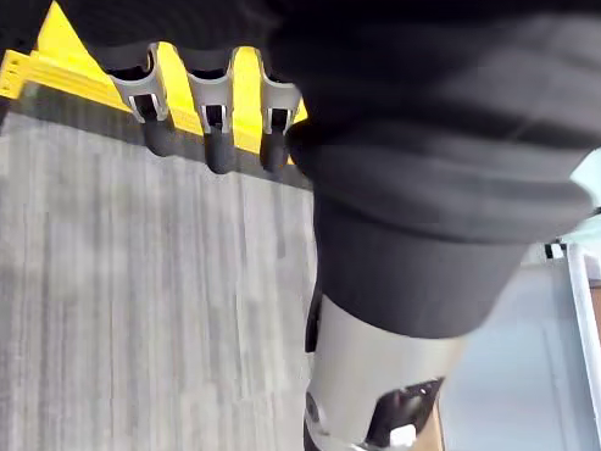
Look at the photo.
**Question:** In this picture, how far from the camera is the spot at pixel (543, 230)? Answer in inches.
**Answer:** 2.7 in

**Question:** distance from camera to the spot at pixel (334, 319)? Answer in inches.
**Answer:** 3.3 in

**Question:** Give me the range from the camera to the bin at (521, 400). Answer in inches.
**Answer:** 31.0 in

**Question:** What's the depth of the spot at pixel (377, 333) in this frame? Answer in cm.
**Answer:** 8.0 cm

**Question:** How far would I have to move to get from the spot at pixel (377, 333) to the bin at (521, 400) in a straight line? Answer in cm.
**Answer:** 89.7 cm

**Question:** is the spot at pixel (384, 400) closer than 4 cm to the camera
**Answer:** No

